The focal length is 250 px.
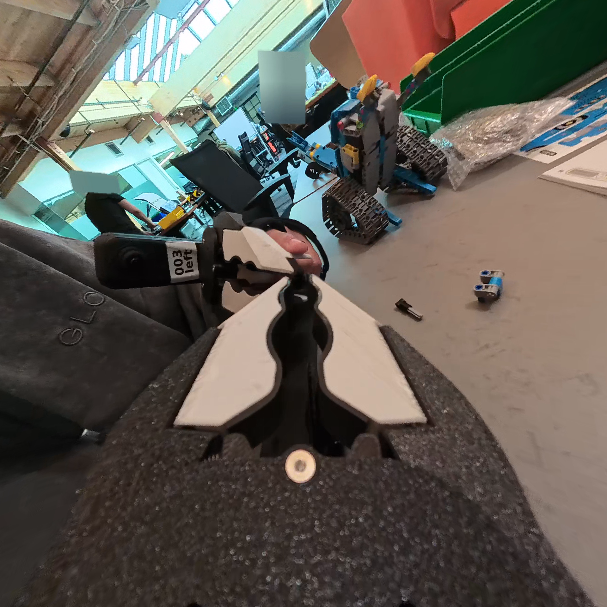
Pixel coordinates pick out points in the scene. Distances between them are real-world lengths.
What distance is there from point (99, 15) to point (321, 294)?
5.855 m

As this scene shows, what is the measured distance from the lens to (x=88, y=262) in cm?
33.4

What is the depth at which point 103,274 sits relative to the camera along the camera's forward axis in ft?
0.653

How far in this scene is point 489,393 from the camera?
16.0 centimetres

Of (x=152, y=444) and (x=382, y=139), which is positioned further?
(x=382, y=139)

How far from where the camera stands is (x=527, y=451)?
0.438 ft

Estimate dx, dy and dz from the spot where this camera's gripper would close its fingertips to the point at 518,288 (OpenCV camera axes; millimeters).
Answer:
(166, 4, 43)

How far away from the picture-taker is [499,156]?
0.970 feet

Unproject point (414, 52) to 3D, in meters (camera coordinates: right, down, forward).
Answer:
(0.227, -0.512, 0.519)

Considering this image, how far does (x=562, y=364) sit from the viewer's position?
0.150m

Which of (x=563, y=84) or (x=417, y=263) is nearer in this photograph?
(x=417, y=263)

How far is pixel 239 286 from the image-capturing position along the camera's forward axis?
20.2 centimetres

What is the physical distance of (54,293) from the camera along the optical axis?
0.281m

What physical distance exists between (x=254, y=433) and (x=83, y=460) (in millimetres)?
283

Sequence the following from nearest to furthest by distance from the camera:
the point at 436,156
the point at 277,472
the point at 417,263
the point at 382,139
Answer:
the point at 277,472, the point at 417,263, the point at 382,139, the point at 436,156

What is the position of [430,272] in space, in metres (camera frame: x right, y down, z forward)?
(0.128, -0.031, 0.257)

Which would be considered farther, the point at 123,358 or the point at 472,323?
the point at 123,358

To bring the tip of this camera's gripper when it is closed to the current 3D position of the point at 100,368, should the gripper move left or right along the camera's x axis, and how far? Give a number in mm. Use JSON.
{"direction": "left", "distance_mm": 228}

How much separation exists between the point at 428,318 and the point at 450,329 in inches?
0.87

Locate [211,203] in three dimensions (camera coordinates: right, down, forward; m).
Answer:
(-1.410, -1.531, 3.895)

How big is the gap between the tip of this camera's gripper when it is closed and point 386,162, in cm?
27.9

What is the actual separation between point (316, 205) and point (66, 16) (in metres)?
5.084

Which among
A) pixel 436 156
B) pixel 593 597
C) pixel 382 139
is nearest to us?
pixel 593 597

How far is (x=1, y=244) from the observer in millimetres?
260

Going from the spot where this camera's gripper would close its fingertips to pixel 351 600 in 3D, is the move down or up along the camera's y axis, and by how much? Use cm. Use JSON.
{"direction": "down", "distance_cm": 5.8}

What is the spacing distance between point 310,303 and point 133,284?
0.171 meters

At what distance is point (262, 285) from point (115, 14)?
17.999ft
